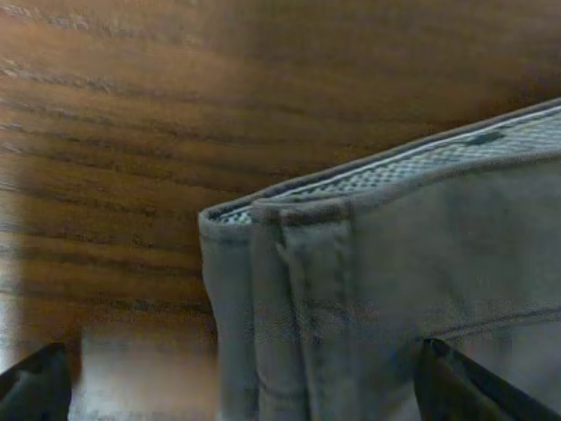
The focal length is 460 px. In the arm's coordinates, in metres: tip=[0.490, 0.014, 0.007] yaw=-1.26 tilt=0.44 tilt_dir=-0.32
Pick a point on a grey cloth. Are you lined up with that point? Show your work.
Grey cloth: at (494, 240)
Where the gripper would land: (230, 365)
Offset right in the image ≈ 0.063 m
Offset up in the image ≈ 0.028 m
Image right, in the arm's axes = (cos(yaw), sin(yaw)) = (cos(-1.26), sin(-1.26)) = (0.306, -0.952)
Image up, in the arm's axes = (-sin(yaw), cos(yaw)) = (0.952, 0.306)
Move = offset right * image right + offset up * image up = 0.063 * (0.306, -0.952) + 0.028 * (0.952, 0.306) = (0.046, -0.051) m
Target = tip + move = (0.490, 0.014) + (0.046, -0.051) = (0.536, -0.037) m
Length of the move = sqrt(0.046^2 + (-0.051)^2) = 0.069 m
Lined up (within 0.02 m)? 0.069 >= 0.02, so no
